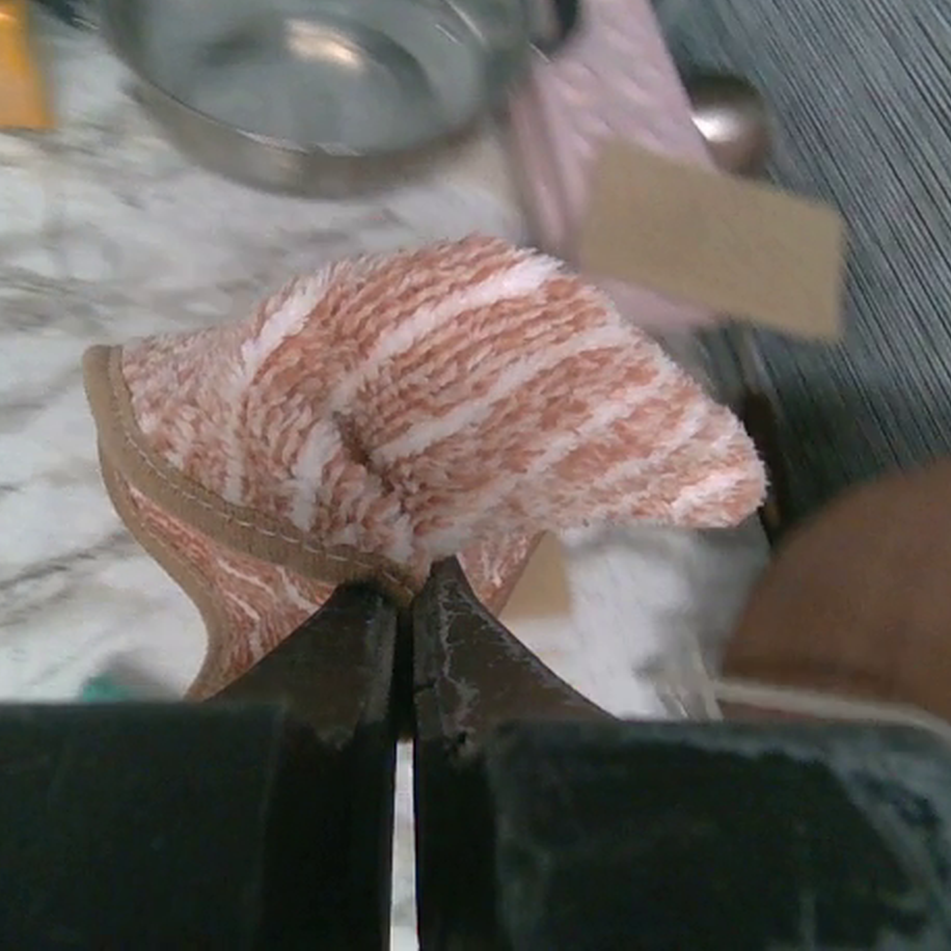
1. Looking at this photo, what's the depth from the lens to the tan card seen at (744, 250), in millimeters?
460 mm.
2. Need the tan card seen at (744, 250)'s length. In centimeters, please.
14.8 cm.
